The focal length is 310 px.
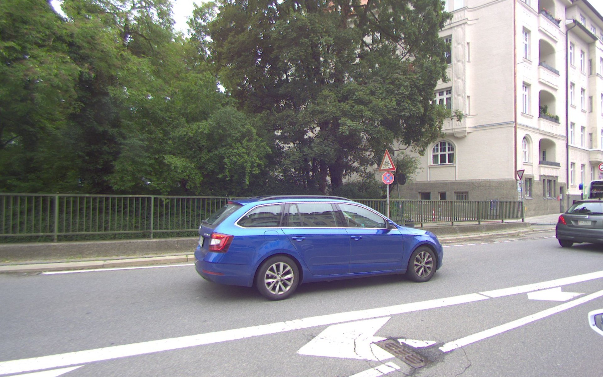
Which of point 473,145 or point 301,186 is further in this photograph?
point 473,145

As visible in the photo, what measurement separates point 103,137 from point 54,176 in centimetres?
366

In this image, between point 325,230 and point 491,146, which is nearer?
point 325,230

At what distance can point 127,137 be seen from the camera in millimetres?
11736

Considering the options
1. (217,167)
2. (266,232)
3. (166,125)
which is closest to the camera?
(266,232)

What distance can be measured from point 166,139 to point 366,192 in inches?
464

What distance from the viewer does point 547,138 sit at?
2604 centimetres

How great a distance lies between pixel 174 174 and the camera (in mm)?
12365

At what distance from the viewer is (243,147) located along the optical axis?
12.8 meters

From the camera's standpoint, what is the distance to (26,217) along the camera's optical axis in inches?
447

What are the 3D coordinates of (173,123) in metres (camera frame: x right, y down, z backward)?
(-5.57, -2.76, -13.24)

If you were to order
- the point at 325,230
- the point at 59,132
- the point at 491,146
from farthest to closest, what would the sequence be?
the point at 491,146, the point at 59,132, the point at 325,230

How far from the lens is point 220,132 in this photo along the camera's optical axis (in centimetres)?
1276

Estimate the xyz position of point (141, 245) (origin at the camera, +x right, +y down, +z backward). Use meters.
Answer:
(-3.70, 1.19, -7.04)

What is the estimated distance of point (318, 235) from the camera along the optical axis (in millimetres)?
4665

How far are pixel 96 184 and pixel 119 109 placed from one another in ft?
10.1

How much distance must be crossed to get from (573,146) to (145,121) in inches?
1425

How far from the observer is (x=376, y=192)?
19.0 m

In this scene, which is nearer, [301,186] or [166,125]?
[166,125]

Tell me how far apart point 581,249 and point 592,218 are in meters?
0.87

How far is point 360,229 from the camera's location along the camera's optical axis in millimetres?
5061

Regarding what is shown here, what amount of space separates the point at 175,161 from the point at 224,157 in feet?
6.03

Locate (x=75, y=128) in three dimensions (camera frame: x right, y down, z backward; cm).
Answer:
(-791, -205, -1069)
